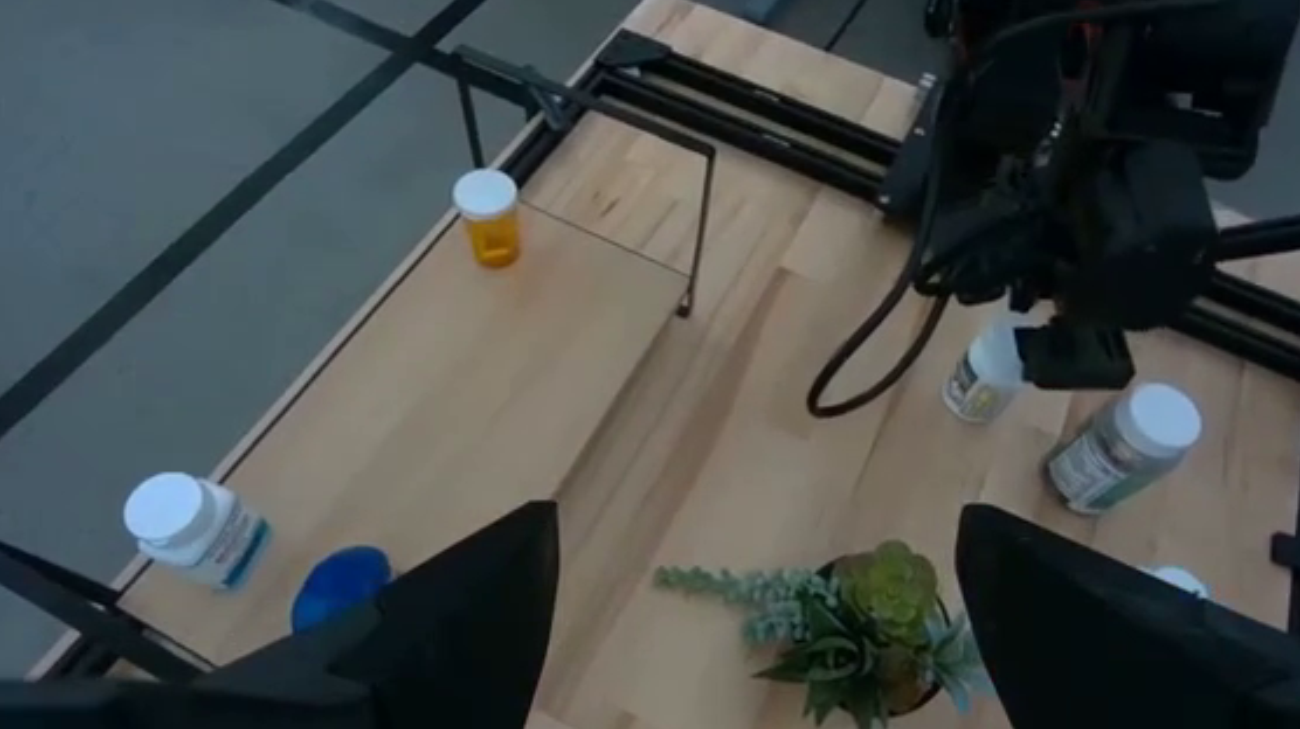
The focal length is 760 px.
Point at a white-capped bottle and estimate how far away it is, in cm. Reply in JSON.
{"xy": [190, 522], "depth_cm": 40.4}
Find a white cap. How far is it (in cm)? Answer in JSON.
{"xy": [487, 188], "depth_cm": 55.6}
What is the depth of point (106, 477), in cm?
135.2
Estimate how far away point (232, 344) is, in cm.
150.2
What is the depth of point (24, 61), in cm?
181.0
